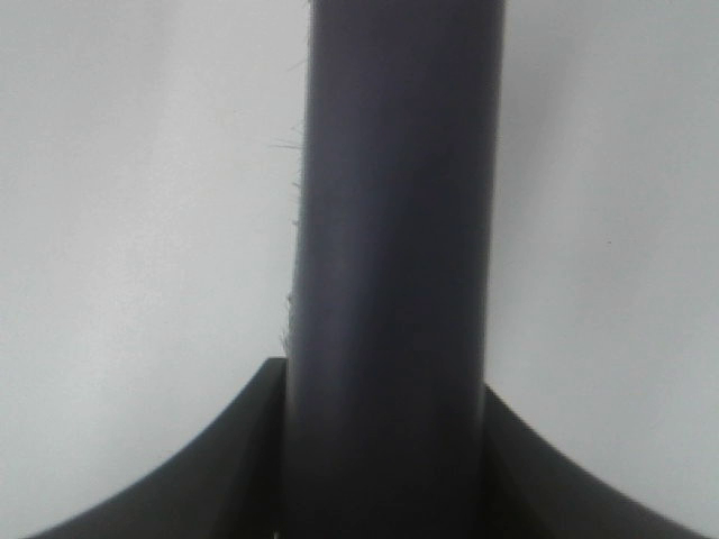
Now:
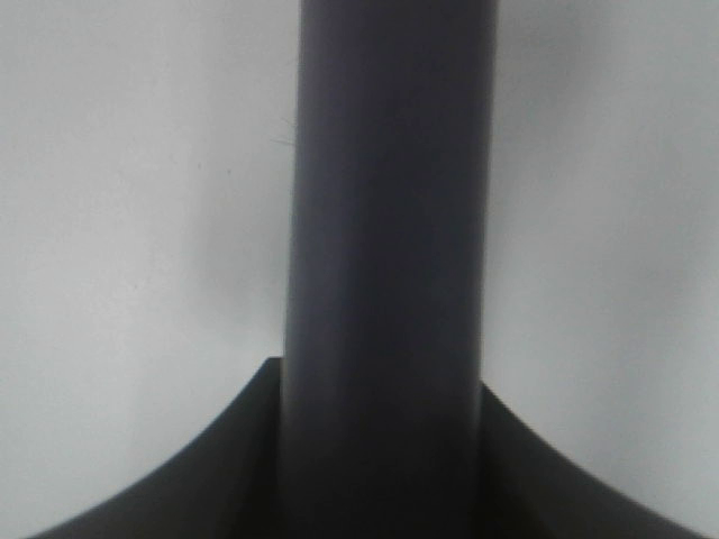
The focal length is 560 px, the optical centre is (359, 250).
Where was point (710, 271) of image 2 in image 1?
out of view
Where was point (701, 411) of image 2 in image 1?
out of view
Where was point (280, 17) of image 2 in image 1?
out of view
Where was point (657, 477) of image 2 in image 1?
out of view
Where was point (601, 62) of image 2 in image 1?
out of view
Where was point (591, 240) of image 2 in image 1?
out of view
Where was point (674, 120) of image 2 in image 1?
out of view
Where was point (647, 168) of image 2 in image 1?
out of view
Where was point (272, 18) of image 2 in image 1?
out of view
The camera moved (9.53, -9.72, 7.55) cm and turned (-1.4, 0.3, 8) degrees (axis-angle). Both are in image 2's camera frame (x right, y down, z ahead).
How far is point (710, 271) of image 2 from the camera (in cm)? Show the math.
Same point in image 1: out of view, so can't triangulate
Depth ≈ 21.0 cm
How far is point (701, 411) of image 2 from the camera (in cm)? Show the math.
Same point in image 1: out of view, so can't triangulate
Depth ≈ 22.3 cm
